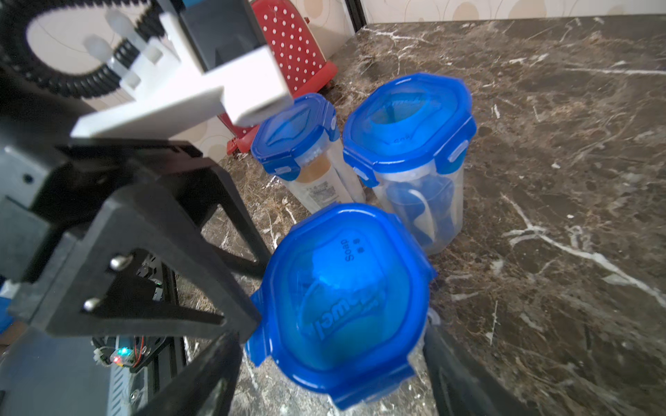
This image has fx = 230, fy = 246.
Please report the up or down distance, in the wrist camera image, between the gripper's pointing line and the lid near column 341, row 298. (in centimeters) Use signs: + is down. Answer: -0.2
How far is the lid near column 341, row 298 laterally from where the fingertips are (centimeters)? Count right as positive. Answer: +0.4
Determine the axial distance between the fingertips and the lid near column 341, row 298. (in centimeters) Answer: 1.8
